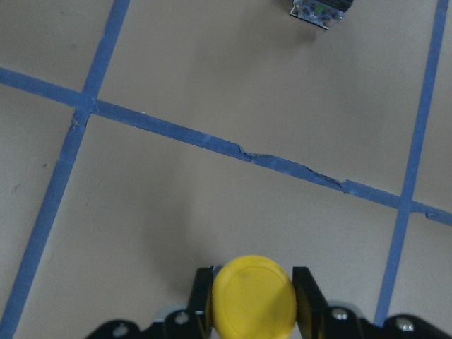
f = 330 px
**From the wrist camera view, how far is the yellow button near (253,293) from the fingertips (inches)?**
0.4 in

